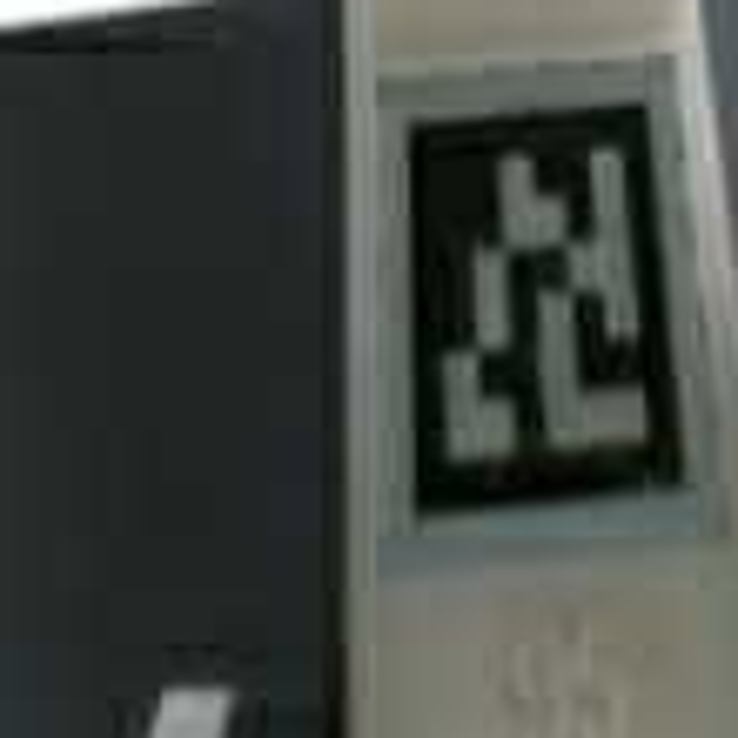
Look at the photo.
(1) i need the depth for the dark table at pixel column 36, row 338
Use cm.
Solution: 25.4 cm
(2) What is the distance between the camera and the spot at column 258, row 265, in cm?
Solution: 24.3 cm
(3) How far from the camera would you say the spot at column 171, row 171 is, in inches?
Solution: 9.0 in
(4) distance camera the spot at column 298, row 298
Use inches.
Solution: 9.8 in
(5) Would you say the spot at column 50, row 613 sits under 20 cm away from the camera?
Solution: nope
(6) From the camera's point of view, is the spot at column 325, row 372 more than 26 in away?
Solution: nope
